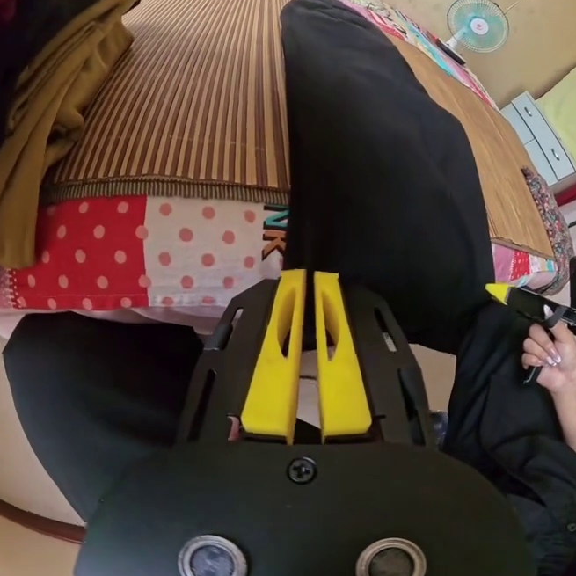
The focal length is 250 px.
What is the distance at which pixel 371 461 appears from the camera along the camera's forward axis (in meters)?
0.047

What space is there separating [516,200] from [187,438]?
0.859 meters

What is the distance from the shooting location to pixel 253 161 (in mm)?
196

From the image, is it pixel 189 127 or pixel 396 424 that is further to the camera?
pixel 189 127

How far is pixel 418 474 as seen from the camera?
0.042 meters

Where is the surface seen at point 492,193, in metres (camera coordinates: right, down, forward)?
(0.460, -0.212, 0.412)

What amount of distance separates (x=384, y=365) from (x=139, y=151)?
0.221 m

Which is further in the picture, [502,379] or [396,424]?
[502,379]

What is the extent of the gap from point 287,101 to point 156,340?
28.2 cm

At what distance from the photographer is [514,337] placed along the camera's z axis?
0.371 m

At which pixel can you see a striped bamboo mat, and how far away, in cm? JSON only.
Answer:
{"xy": [186, 102], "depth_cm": 18.6}

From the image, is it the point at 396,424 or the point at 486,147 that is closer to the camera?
the point at 396,424

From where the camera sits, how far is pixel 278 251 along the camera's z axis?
0.676 ft

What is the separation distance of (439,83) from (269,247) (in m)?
0.878

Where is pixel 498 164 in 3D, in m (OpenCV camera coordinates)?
(0.622, -0.368, 0.510)

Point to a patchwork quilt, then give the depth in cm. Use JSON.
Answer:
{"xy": [151, 251], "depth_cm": 16.6}

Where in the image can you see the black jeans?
(371,155)

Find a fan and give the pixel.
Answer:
(477, 23)

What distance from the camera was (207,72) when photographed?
0.673ft

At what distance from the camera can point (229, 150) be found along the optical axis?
190 millimetres

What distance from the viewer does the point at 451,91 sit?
56.6 cm
